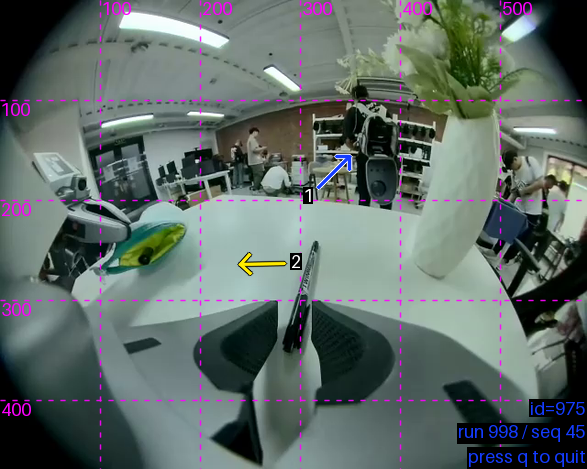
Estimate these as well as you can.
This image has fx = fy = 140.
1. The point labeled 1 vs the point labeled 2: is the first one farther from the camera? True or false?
True.
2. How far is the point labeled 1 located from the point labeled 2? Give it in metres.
3.91
